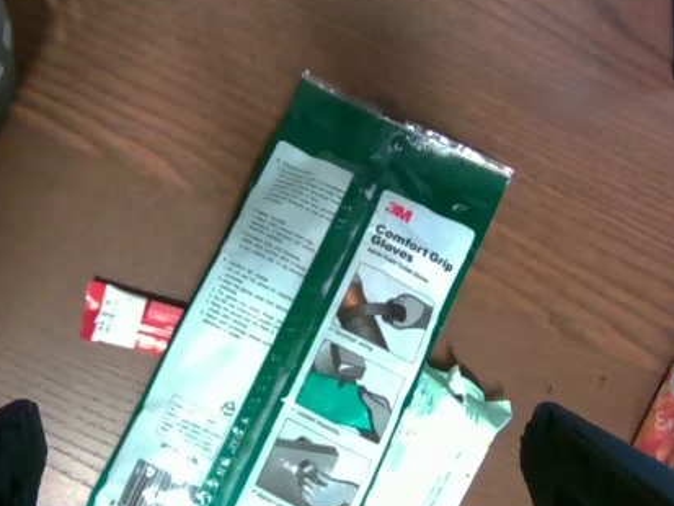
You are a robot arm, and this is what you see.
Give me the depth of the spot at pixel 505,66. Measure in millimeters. 371 millimeters
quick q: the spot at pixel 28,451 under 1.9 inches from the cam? no
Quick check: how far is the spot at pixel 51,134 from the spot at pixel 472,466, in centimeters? 30.9 centimeters
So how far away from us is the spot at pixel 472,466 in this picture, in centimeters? 30.4 centimeters
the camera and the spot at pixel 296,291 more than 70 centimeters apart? no
